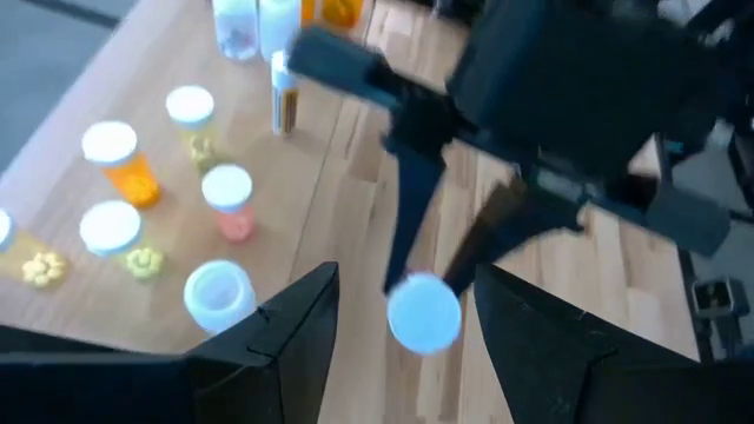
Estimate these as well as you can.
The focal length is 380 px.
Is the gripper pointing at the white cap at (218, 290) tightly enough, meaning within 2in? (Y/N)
N
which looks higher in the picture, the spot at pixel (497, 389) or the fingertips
In the picture, the fingertips appear higher than the spot at pixel (497, 389).
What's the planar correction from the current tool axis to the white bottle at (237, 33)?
Go 12.9cm left and 9.0cm up.
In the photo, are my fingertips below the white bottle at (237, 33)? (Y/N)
Y.
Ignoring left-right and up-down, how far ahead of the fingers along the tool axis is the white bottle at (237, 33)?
Approximately 25.0cm.
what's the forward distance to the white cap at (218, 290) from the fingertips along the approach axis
Still 6.8cm.
